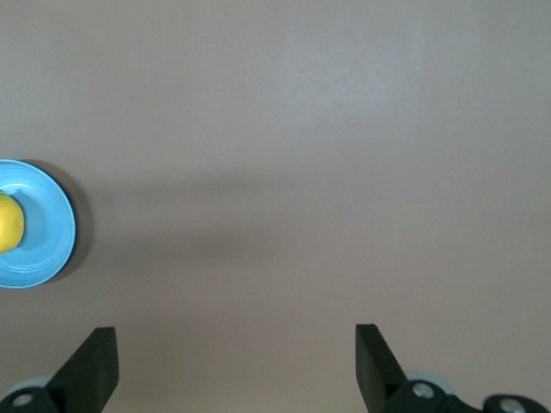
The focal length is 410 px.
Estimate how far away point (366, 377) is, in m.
0.134
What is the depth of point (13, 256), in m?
0.626
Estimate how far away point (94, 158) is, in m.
0.609
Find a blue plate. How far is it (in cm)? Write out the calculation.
Location: (42, 254)
Endpoints: (9, 159), (9, 287)
Size in pixels = 287 - 159 = 128 px
True size ≈ 19.8 cm
Distance = focal length * true size / size in pixels = 410 * 19.8 / 128 = 63.4 cm
